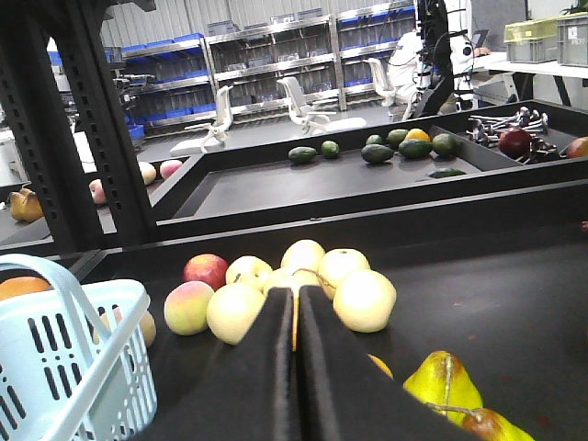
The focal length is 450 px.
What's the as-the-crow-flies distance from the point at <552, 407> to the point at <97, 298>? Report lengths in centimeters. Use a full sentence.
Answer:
The 3D distance between the point at <552, 407> and the point at <97, 298> comes to 48.4 cm.
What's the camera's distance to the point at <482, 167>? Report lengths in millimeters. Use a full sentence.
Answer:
The point at <482, 167> sits 1143 mm from the camera.
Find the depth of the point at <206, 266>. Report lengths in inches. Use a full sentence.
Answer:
Along the camera's viewing axis, the point at <206, 266> is 29.1 in out.
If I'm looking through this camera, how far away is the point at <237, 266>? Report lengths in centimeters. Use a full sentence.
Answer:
Relative to the camera, the point at <237, 266> sits at a depth of 70.9 cm.
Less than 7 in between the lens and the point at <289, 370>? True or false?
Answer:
True
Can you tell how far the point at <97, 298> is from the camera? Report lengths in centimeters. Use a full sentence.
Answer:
The depth of the point at <97, 298> is 52.0 cm.
